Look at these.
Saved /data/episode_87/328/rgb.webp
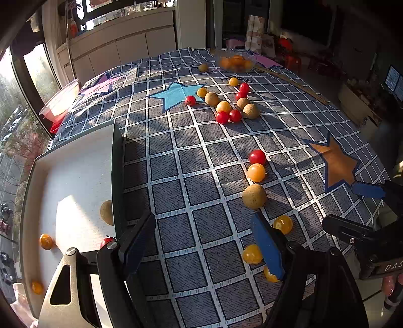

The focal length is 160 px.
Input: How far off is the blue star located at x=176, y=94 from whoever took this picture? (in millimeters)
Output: The depth of the blue star located at x=176, y=94 is 294 millimetres.
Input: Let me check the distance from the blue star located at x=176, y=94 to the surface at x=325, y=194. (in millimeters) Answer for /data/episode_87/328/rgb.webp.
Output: The actual distance between the blue star located at x=176, y=94 and the surface at x=325, y=194 is close to 325 millimetres.
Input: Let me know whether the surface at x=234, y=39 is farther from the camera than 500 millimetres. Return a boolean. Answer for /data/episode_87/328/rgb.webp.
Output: True
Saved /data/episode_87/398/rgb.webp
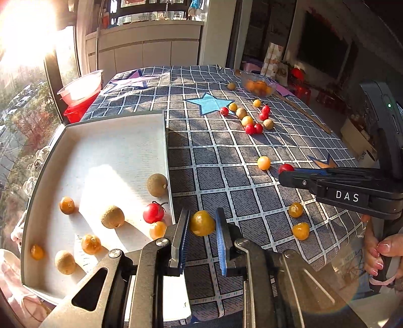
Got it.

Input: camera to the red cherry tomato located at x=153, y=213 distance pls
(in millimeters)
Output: The red cherry tomato located at x=153, y=213 sits 150 millimetres from the camera.
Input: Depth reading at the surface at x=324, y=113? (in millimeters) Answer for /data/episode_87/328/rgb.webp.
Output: From where the picture was taken, the surface at x=324, y=113 is about 278 millimetres away.
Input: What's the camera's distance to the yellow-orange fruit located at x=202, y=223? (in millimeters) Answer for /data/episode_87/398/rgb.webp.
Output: The distance from the camera to the yellow-orange fruit located at x=202, y=223 is 106 millimetres.
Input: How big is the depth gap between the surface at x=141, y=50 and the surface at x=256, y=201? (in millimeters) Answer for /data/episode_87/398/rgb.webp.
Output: Depth-wise, the surface at x=141, y=50 exceeds the surface at x=256, y=201 by 884 millimetres.
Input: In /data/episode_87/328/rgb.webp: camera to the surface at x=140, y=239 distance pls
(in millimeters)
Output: The surface at x=140, y=239 is at a depth of 81 millimetres.
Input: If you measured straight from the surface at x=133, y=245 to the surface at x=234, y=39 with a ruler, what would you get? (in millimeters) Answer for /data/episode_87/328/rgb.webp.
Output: The surface at x=133, y=245 and the surface at x=234, y=39 are 1902 millimetres apart.
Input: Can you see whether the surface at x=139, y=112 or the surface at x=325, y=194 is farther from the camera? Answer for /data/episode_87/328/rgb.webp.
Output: Between the surface at x=139, y=112 and the surface at x=325, y=194, the object deeper in the scene is the surface at x=139, y=112.
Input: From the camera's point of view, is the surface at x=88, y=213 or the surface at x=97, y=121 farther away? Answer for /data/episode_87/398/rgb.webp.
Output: When the surface at x=97, y=121 and the surface at x=88, y=213 are compared by camera distance, the farther is the surface at x=97, y=121.
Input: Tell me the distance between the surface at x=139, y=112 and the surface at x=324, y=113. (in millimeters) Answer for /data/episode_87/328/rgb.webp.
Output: The Euclidean distance from the surface at x=139, y=112 to the surface at x=324, y=113 measures 426 millimetres.
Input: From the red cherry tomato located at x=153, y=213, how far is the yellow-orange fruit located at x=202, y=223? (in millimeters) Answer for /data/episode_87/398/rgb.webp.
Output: A string stretched from the red cherry tomato located at x=153, y=213 to the yellow-orange fruit located at x=202, y=223 would measure 67 millimetres.
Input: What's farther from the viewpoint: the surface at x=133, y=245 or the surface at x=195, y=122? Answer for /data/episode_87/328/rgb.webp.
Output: Between the surface at x=195, y=122 and the surface at x=133, y=245, the one that lies farther from the camera is the surface at x=195, y=122.
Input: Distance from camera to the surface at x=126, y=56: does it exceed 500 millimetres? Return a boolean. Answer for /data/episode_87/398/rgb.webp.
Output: True
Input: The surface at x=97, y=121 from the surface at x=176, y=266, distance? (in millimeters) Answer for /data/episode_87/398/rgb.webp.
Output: Measured point to point, the surface at x=97, y=121 and the surface at x=176, y=266 are 282 millimetres apart.
